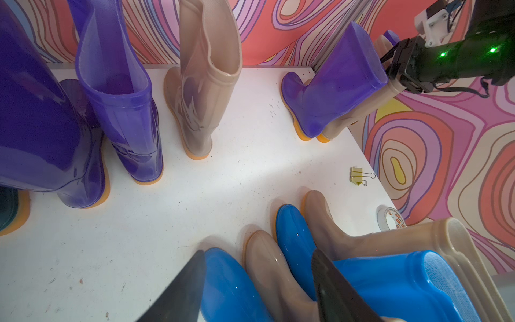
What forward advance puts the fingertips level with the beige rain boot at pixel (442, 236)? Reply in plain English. The forward distance from the fingertips along the gripper's axis to the beige rain boot at pixel (442, 236) is 9.9 cm.
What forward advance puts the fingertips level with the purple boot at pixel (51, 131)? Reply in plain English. The forward distance from the fingertips along the gripper's axis to the purple boot at pixel (51, 131) is 10.8 cm.
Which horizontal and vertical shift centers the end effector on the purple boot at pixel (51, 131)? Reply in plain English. To center the purple boot at pixel (51, 131) on the tool axis, the gripper moves 20.5 cm left and 3.0 cm up.
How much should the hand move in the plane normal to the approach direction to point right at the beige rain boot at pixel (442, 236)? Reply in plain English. In the end effector's frame, pointing the fingers straight at the beige rain boot at pixel (442, 236) calls for a shift of 23.3 cm right and 9.7 cm down.
